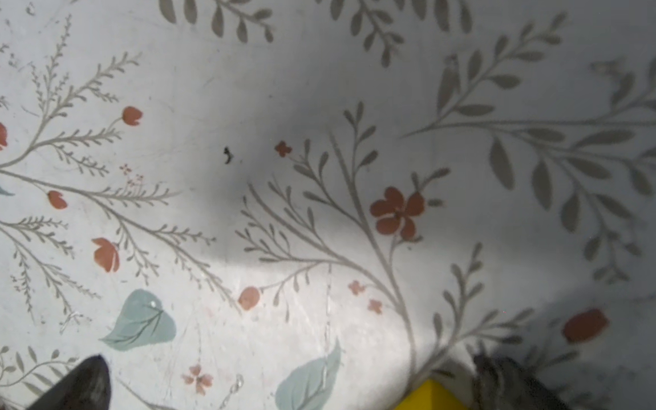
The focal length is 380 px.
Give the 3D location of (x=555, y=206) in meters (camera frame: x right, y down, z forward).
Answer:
(0.049, 0.000, 0.087)

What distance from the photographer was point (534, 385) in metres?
0.089

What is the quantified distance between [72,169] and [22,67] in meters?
0.033

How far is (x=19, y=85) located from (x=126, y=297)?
0.073 metres

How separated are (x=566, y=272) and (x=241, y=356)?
0.091m

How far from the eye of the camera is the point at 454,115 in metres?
0.086

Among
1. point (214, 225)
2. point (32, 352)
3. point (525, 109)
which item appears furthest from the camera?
point (32, 352)

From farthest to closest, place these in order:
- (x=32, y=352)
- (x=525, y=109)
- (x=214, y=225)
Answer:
(x=32, y=352) > (x=214, y=225) > (x=525, y=109)

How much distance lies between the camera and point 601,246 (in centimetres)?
8.8

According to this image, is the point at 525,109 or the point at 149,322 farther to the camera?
the point at 149,322

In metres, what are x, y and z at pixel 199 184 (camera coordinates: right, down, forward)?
(-0.037, -0.006, 0.108)

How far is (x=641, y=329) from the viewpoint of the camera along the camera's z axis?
9.1 cm

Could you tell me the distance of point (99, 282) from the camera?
0.129 meters

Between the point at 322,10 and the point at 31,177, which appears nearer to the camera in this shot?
the point at 322,10

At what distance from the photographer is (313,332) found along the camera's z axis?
0.113 meters

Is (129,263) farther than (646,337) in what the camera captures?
Yes

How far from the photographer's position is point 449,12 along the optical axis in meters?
0.080

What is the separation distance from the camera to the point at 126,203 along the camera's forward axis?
11.7 cm

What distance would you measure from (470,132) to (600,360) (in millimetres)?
57

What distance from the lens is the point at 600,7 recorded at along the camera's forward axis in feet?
0.243

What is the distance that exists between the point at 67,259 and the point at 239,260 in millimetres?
67

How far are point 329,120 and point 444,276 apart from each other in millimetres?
46

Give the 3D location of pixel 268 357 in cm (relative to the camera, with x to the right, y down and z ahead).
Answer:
(-1.8, 4.2, 12.0)
